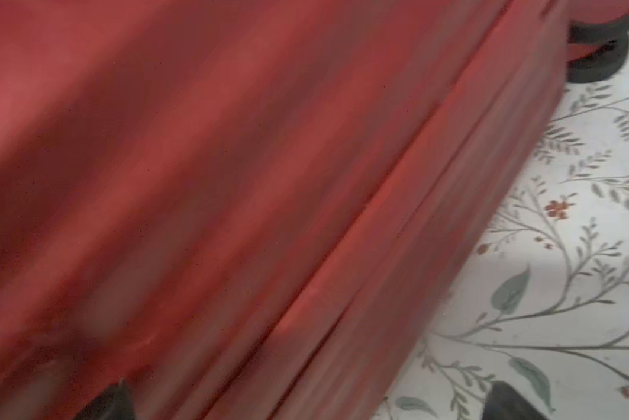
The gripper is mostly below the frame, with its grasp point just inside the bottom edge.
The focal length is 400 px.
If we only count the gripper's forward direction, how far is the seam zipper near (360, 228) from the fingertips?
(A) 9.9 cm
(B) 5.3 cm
B
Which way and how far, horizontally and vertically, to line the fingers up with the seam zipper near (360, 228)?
1.7 cm to the right; 1.4 cm up
